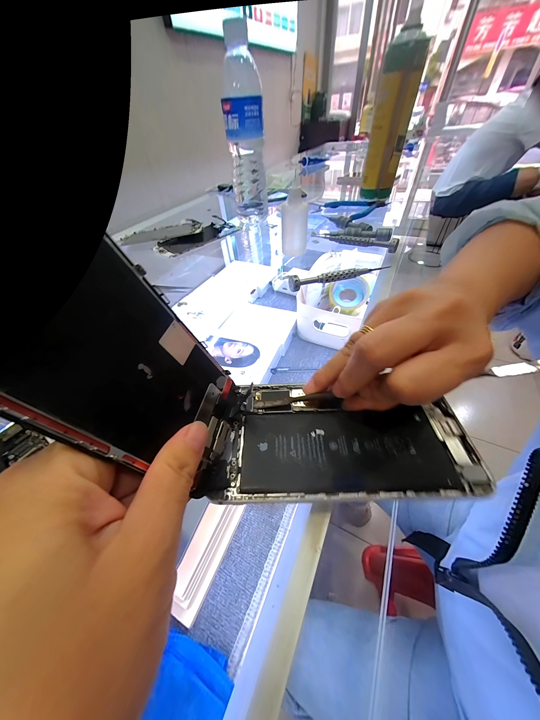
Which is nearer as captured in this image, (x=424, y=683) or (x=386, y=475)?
(x=386, y=475)

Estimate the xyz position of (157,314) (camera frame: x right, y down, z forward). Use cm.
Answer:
(-5.7, -2.3, 11.5)

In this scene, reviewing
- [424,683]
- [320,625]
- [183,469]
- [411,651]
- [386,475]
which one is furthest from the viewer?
[320,625]

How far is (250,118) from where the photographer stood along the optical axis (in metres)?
0.331

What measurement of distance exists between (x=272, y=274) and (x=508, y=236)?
611mm

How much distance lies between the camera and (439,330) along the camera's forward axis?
106 millimetres

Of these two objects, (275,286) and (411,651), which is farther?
(275,286)

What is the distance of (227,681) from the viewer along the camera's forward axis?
0.773 ft

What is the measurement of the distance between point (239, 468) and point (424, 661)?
449 mm

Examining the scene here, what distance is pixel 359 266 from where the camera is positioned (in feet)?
2.136

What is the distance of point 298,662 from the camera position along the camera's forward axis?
334 millimetres

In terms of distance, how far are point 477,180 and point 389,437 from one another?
2328 millimetres

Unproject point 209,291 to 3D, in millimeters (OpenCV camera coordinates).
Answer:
(-190, -213, 708)

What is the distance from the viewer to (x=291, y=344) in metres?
0.588

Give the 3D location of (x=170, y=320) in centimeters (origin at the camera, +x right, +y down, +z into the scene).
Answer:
(-5.3, -2.1, 12.0)

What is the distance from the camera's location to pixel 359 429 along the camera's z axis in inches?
5.70

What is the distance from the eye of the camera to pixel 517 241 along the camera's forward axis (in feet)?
0.681

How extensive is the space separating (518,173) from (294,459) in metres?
2.238

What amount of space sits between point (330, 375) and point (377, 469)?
6.0cm

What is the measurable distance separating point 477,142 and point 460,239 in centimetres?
208.8

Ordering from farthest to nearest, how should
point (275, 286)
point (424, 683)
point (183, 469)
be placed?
point (275, 286)
point (424, 683)
point (183, 469)

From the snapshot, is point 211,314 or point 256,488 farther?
point 211,314

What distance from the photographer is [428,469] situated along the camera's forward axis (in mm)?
126
